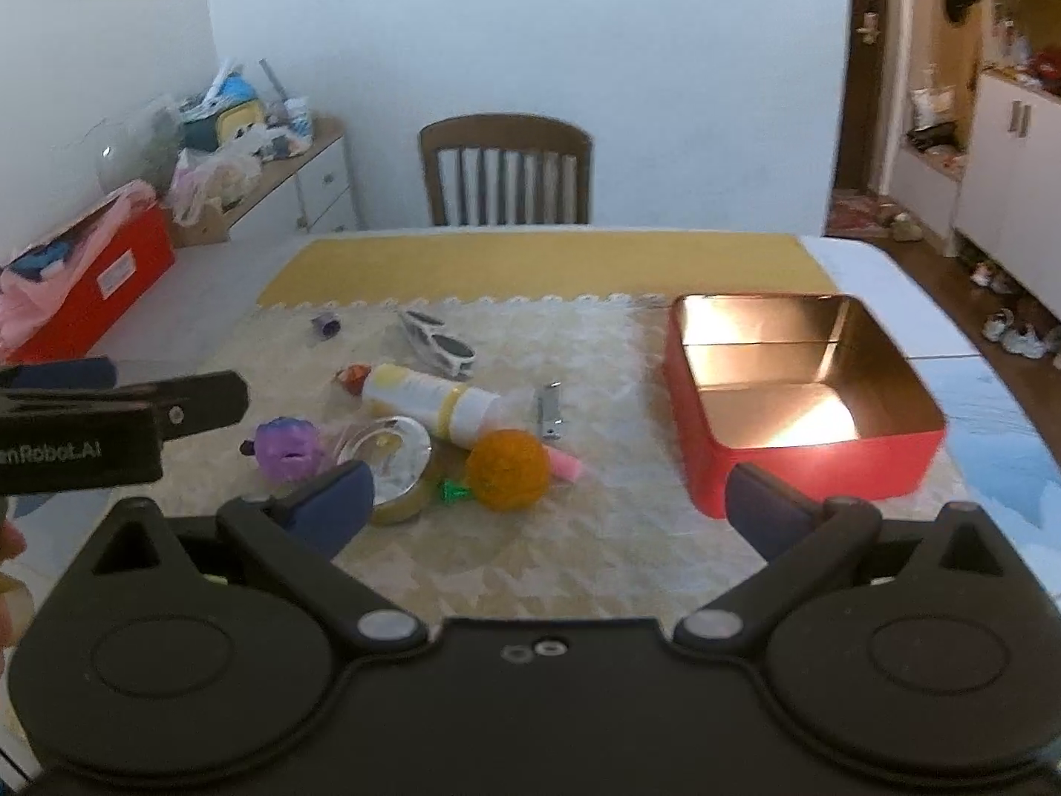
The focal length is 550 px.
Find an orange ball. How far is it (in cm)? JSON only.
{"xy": [505, 468], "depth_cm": 32.3}
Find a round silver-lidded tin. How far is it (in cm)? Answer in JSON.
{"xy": [389, 451], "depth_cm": 34.8}
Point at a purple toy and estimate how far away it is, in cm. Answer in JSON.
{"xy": [289, 447], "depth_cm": 34.3}
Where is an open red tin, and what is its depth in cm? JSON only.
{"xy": [801, 388], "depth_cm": 45.2}
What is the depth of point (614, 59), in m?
1.166
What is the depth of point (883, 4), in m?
2.208
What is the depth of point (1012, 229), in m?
1.688
